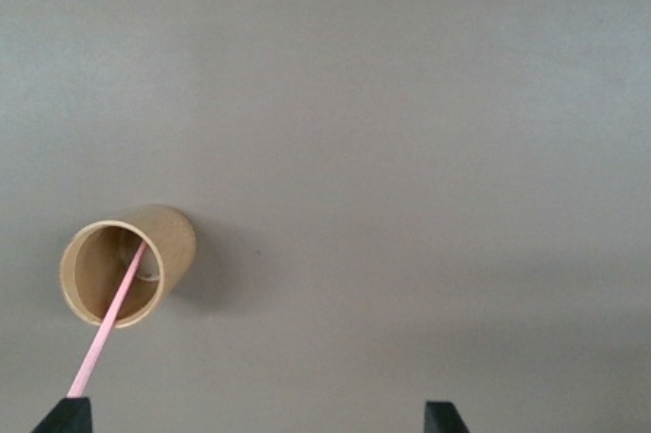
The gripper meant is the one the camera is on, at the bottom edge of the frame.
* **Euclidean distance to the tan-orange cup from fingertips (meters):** 0.347
